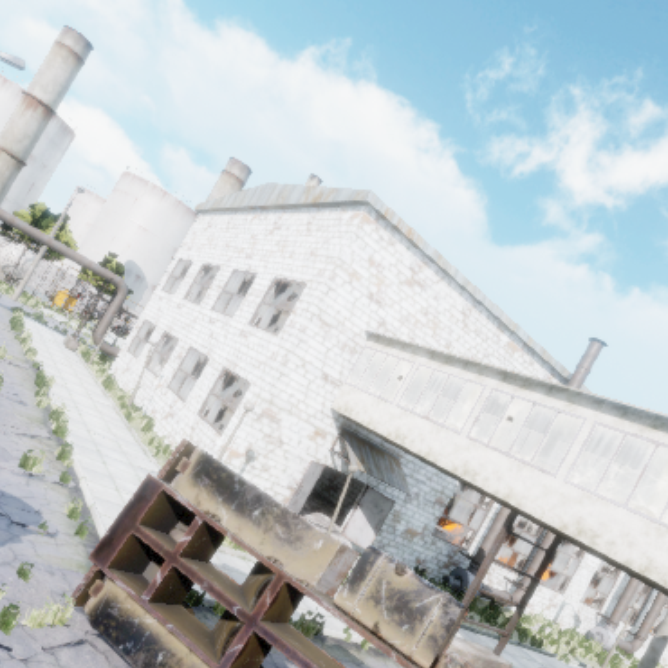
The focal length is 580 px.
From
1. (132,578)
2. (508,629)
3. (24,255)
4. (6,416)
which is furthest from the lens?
(24,255)

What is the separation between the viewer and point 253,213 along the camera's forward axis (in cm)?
2840

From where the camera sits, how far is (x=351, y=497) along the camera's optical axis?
27.4 m

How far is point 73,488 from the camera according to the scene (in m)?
13.0

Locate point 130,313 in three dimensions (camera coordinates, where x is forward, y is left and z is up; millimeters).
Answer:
(73322, 25019, 2112)

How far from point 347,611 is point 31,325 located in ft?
120

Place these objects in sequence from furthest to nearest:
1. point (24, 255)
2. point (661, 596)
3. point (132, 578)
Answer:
point (24, 255), point (661, 596), point (132, 578)

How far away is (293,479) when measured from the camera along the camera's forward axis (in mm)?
20179

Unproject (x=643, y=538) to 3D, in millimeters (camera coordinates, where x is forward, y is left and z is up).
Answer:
(10496, -5960, -3957)

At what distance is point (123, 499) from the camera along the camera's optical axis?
1402cm

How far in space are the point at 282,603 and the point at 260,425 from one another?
12199mm

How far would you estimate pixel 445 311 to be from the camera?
73.5 feet

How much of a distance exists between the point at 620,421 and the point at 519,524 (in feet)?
157

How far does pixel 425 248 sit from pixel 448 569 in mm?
14341

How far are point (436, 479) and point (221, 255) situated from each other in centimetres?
1491

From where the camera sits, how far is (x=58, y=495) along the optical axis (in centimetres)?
1211

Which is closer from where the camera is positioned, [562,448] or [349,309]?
[349,309]

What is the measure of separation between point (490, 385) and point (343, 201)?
8956 millimetres

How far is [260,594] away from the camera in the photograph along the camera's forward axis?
23.0ft

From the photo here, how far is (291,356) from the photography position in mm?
19417

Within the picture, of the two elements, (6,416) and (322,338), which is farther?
(322,338)

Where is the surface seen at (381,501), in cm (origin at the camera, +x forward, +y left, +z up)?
(2159, -187, -651)

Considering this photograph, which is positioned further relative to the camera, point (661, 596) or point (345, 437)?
point (661, 596)
